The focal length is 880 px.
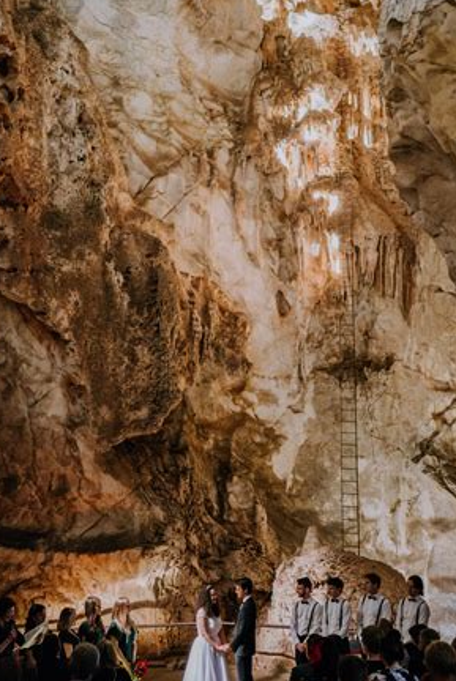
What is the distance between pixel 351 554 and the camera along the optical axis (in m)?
14.2

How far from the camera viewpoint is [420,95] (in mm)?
9036

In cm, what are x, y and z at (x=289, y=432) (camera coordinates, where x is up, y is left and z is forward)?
(-162, -109, 1558)

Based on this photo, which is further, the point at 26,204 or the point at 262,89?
the point at 262,89

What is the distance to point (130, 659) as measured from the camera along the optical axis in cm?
821

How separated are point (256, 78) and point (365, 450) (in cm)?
674

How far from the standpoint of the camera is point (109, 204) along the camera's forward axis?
554 inches

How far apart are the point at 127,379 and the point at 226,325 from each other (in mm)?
2385

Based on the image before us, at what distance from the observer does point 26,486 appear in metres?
13.8

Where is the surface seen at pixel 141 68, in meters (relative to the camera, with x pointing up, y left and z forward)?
(4.52, 1.44, 14.32)

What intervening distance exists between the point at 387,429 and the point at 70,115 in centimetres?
732

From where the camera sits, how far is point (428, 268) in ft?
47.6

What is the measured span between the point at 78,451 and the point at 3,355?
80.2 inches

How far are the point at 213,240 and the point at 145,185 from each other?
151 cm

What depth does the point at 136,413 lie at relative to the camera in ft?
46.9

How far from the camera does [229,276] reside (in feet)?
50.5

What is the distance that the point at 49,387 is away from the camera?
45.0 feet

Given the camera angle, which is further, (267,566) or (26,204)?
(267,566)

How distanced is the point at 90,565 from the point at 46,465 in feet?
5.58

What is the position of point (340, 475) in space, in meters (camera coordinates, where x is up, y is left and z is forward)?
(-2.30, -1.92, 15.14)
